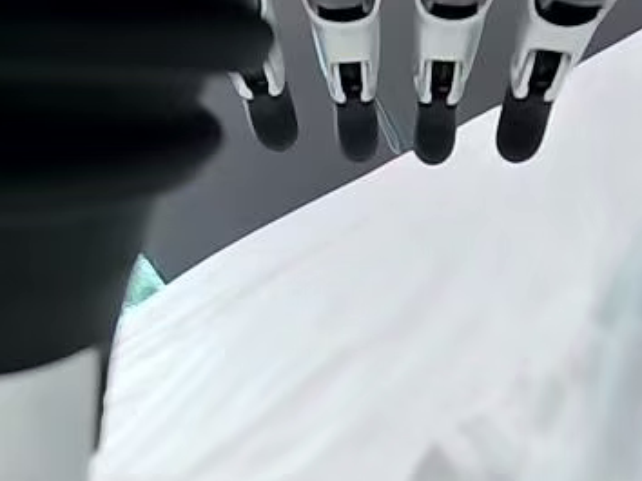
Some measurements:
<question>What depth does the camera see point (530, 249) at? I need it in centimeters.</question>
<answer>Looks like 27.2 centimeters.</answer>
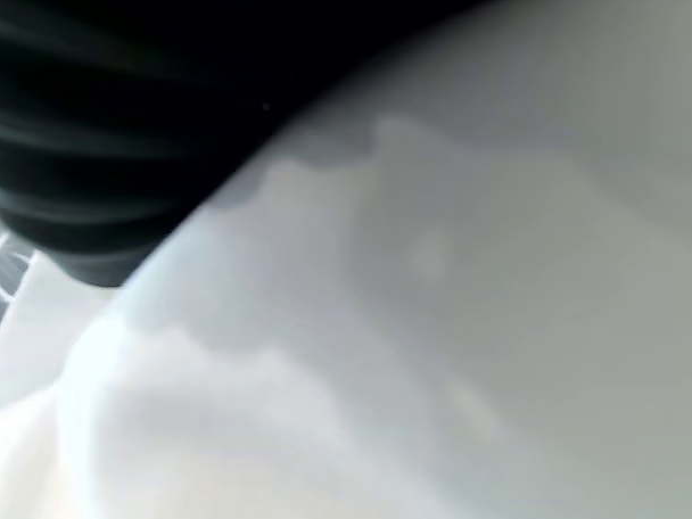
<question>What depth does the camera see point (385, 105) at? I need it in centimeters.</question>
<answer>Looks like 14.0 centimeters.</answer>
